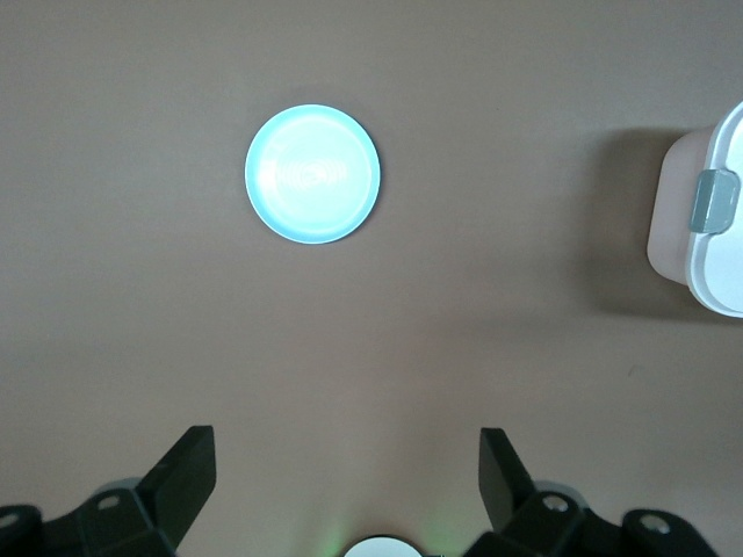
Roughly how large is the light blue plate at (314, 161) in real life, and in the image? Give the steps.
True size ≈ 18.5 cm
Edge pixels: (264, 125), (361, 222)
Size in the image = √((361 - 264)² + (222 - 125)²) = 137 px
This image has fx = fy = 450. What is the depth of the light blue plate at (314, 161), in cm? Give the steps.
Distance = focal length · true size / size in the image = 450 · 18.5 / 137 = 60.8 cm
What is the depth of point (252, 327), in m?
0.673
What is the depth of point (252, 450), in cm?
71.0
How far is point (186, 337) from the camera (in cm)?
68.1
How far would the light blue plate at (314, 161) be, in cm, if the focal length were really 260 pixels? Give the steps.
Distance = focal length · true size / size in the image = 260 · 18.5 / 137 = 35.1 cm
